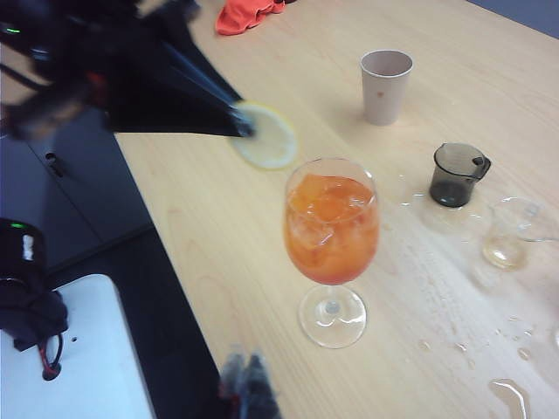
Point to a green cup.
The camera can't see the green cup from here.

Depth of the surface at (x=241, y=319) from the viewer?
I'd say 17.3 in.

